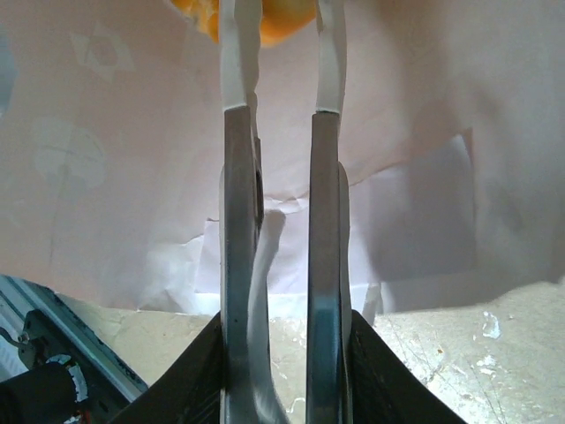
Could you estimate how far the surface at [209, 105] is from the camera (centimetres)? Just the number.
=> 27.1
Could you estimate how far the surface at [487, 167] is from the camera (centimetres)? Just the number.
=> 18.8
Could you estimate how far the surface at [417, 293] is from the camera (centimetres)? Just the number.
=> 21.2
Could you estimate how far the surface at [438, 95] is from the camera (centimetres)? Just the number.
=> 19.9
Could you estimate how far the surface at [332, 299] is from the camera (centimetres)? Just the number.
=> 8.1
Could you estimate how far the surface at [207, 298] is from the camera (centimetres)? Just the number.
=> 28.4
